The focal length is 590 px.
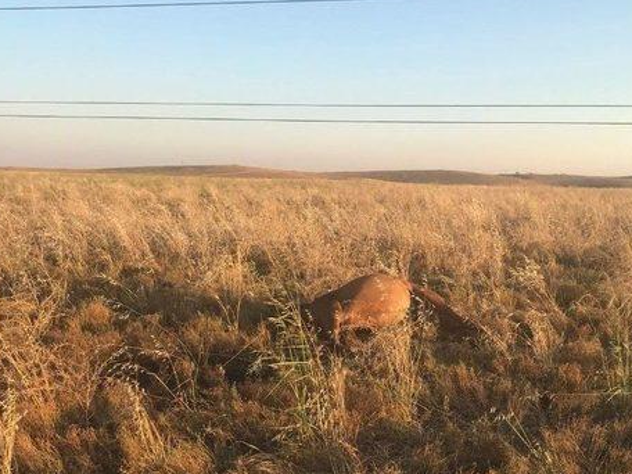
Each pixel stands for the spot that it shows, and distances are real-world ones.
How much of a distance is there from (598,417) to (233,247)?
4.90 meters

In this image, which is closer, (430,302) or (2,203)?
(430,302)

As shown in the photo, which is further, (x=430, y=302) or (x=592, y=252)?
(x=592, y=252)

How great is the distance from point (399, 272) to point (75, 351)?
348 centimetres

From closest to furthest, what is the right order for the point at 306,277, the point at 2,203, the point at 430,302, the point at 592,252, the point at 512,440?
1. the point at 512,440
2. the point at 430,302
3. the point at 306,277
4. the point at 592,252
5. the point at 2,203

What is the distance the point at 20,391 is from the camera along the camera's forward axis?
12.9 ft

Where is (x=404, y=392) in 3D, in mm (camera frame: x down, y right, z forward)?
(989, 560, 3730)

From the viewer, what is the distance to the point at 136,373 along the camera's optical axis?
4265mm

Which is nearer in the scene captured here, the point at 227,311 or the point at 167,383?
the point at 167,383

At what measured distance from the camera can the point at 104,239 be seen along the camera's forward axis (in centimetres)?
774

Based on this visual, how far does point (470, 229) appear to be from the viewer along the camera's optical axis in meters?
8.87

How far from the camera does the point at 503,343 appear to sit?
4365 mm

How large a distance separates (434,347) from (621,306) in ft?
5.76

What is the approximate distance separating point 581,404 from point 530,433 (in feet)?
1.63

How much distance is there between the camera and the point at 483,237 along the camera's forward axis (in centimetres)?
780

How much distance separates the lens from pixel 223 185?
2644cm

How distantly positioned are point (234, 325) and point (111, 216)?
4.53 meters

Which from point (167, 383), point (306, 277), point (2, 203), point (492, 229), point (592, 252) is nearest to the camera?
point (167, 383)

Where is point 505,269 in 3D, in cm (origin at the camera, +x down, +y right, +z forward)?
(38, 221, 677)

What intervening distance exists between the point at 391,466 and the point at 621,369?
1.84 metres

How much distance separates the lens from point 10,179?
2570 centimetres

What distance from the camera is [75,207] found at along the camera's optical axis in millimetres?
10442

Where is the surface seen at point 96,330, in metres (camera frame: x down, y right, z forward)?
(0.78, -1.82, 5.07)
